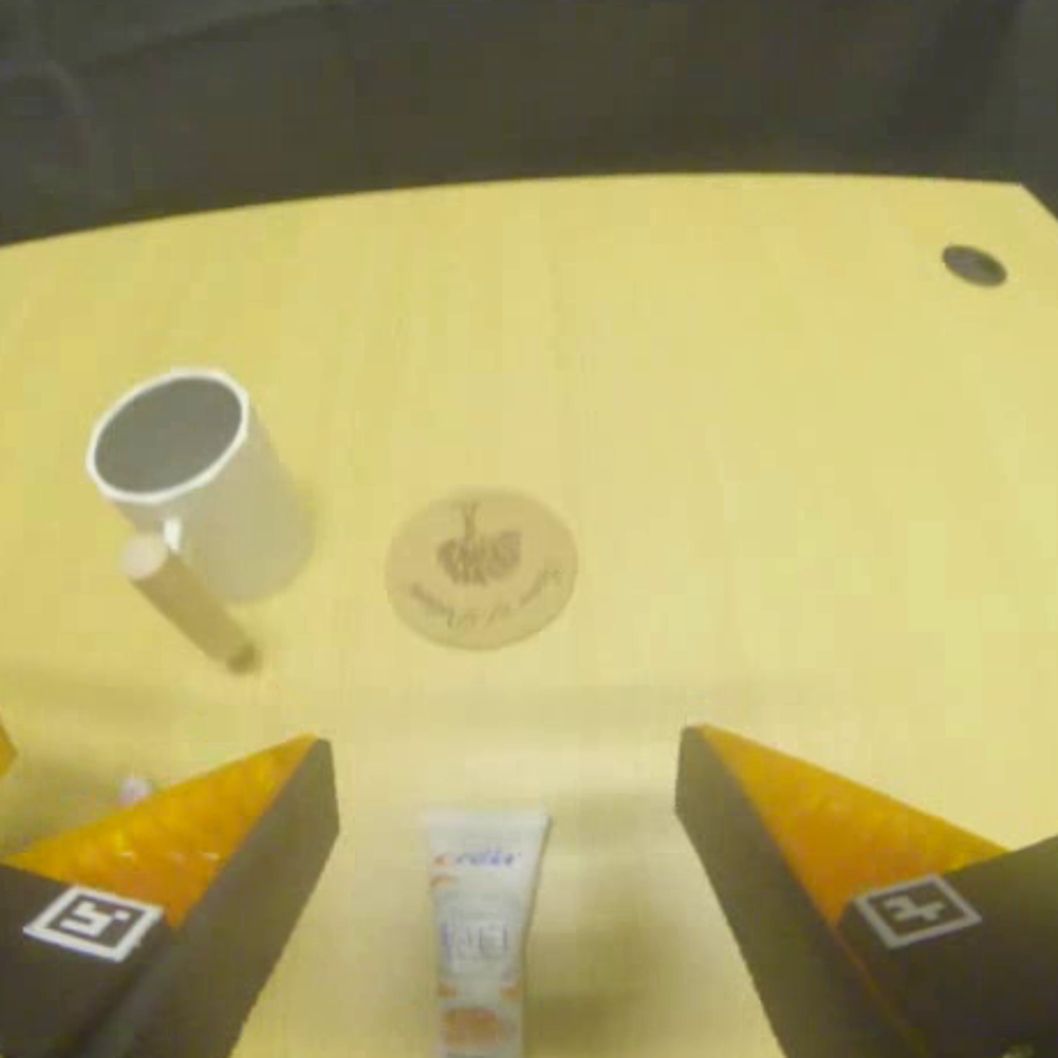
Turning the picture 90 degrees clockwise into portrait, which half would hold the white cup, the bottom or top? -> top
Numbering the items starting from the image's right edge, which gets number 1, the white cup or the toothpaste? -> the toothpaste
